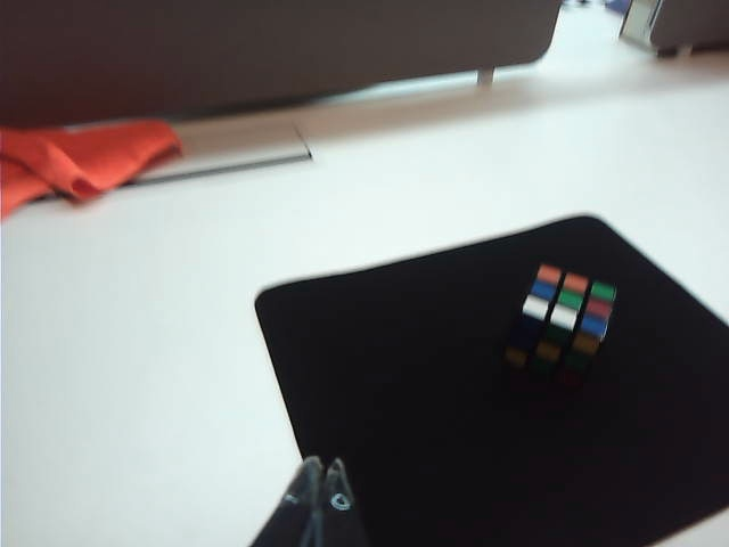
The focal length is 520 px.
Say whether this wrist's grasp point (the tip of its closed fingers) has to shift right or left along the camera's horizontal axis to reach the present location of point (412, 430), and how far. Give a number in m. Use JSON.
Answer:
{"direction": "right", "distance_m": 0.035}

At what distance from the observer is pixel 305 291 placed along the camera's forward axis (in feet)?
1.465

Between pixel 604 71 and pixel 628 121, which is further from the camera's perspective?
pixel 604 71

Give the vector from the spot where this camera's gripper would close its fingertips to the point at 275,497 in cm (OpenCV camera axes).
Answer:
(-5.1, 9.8, 22.2)

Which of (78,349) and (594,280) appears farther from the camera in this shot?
(594,280)

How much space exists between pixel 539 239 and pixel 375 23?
365 mm

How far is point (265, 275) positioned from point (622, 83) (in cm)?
66.8

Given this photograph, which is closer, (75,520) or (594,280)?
(75,520)

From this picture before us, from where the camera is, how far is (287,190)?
56.6 centimetres

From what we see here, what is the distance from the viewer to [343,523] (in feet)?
0.262

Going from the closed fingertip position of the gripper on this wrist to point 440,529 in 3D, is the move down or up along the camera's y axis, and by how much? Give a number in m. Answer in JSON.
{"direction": "down", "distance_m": 0.110}

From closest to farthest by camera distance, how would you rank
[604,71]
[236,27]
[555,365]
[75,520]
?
1. [75,520]
2. [555,365]
3. [236,27]
4. [604,71]

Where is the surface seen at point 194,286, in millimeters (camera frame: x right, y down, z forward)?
(-157, 10, 451)

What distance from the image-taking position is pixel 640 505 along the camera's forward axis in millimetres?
316

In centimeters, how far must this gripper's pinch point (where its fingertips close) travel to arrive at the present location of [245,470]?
25.9

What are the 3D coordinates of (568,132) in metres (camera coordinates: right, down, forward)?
(0.257, -0.188, 0.687)

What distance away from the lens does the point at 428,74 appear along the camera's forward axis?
745 millimetres

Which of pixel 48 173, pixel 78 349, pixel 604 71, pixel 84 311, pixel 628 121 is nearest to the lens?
pixel 78 349

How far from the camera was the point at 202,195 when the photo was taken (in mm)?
553

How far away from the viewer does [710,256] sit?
50.2cm

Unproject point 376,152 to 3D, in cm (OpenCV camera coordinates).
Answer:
(0.3, -15.1, 63.5)

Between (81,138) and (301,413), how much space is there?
1.477ft

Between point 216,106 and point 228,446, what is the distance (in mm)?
480

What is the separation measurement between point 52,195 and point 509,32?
24.69 inches

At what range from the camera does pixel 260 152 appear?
2.054 feet

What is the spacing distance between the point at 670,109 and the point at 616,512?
642 millimetres

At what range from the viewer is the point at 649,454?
341 millimetres
